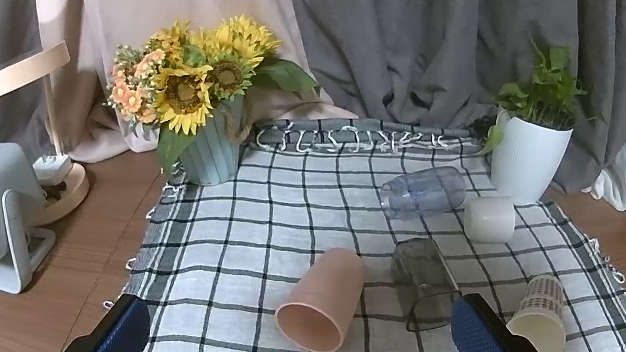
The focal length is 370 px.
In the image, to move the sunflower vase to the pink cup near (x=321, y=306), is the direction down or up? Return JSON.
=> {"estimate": "down"}
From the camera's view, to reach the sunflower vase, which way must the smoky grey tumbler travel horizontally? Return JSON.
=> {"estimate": "left"}
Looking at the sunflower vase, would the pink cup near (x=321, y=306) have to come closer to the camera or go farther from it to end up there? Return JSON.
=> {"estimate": "farther"}
